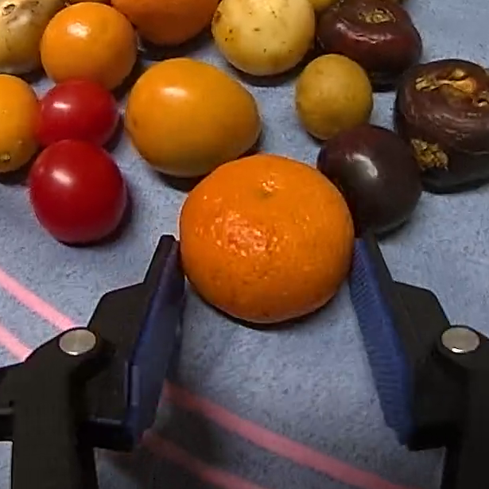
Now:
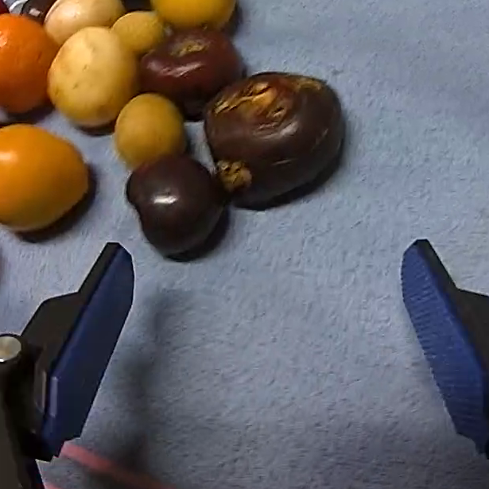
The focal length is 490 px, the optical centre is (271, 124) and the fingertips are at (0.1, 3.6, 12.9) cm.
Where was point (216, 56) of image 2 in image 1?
[404, 31]
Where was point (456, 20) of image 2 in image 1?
out of view
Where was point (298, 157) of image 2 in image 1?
out of view
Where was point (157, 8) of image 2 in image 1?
out of view
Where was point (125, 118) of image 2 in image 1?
[317, 74]
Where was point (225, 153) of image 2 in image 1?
[424, 132]
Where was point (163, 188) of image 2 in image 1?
[370, 158]
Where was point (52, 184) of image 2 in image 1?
[227, 132]
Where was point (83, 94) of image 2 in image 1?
[264, 40]
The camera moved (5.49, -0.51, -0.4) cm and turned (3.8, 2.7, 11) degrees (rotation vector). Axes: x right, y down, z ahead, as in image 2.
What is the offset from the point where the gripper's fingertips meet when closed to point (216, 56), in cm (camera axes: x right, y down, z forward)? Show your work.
Match in image 1: (404, 31)
Lens distortion: small
Corrected for the turn = (404, 31) rotated by (-3.8, -2.7, -11) degrees = (362, 44)
Disparity in x = 362 - 216 = 146 px
Pixels from centre = 362 - 271 = 91 px
Depth = (focal length * move right - pixels from centre * move ahead) / disparity = (490 * 5.49 - 91 * (-0.4)) / 146 = (2690.1 - (-36.4)) / 146 = 2726.5 / 146 = 18.7 cm
Right of the camera = (x - centre x) * depth / focal length = (216 - 271) * 18.7 / 490 = -2.1 cm
Down from the camera = (y - centre y) * depth / focal length = (56 - 124) * 18.7 / 490 = -2.6 cm
From the fingertips = (right, down, depth) - fingertips = (-2.1, -2.6, 18.7) - (0.1, 3.6, 12.9) = (-2.2, -6.2, 5.8) cm
Would closing now pinch that exact spot? no
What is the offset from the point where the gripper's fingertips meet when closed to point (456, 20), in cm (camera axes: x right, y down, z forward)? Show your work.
Match in image 1: out of view, so can't triangulate
Estimated depth ~ 19.6 cm
Right of the camera ~ 7.9 cm
Down from the camera ~ -4.5 cm
From the fingertips = (right, down, depth) - fingertips = (7.9, -4.5, 19.6) - (0.1, 3.6, 12.9) = (7.8, -8.1, 6.7) cm
Would closing now pinch that exact spot? no
